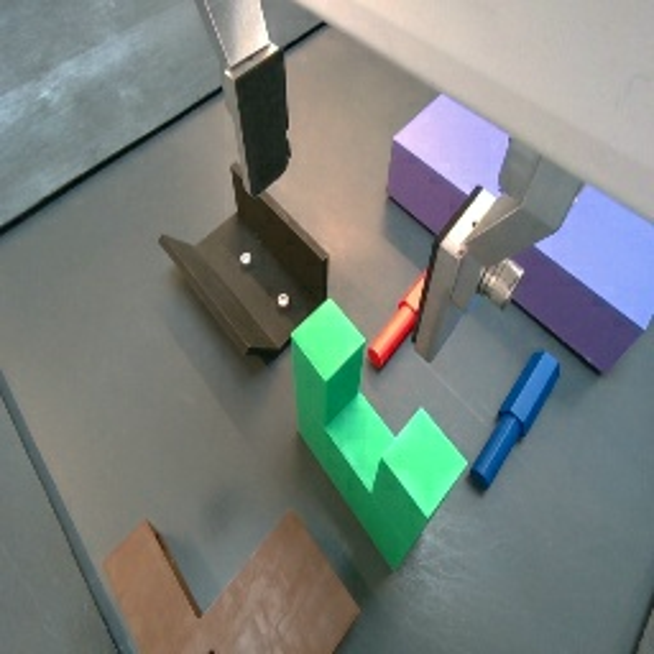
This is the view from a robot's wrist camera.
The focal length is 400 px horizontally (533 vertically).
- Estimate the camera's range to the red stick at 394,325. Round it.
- The red stick at 394,325 sits about 32 cm away.
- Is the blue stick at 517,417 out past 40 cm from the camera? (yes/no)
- no
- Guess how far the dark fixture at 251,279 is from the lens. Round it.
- About 36 cm.
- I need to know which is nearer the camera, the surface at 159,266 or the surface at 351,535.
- It looks like the surface at 351,535 is nearer.
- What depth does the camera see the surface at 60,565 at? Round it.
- That's 25 cm.
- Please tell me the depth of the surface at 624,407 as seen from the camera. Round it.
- About 31 cm.
